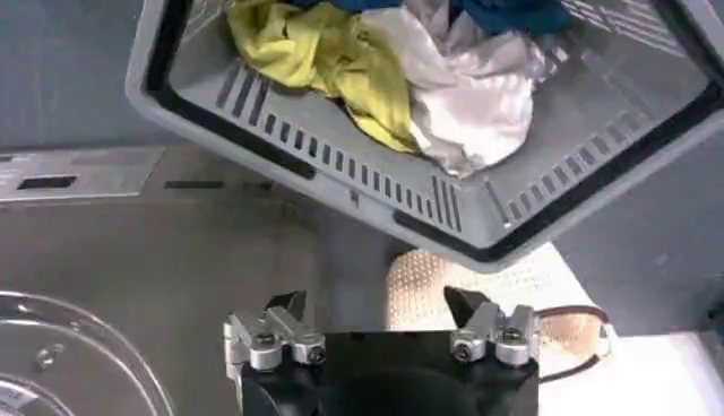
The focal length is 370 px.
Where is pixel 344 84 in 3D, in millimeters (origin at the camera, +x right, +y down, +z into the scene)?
(-14, -118, 355)

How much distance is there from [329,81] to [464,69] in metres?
0.129

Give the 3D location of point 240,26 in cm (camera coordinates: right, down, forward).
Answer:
(-10.1, -15.4, 31.5)

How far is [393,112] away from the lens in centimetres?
37.0

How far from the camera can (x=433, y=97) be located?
1.204 feet

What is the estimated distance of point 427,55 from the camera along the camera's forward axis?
1.118 feet

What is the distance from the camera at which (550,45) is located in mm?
371

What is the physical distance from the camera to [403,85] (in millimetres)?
355

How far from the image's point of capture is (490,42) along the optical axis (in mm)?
346

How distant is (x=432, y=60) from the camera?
34.4cm

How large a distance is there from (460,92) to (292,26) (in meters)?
0.168

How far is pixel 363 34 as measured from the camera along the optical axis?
0.343m

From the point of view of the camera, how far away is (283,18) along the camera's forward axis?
1.062 feet

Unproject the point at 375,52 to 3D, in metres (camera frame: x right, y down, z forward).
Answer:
(0.014, -0.145, 0.347)
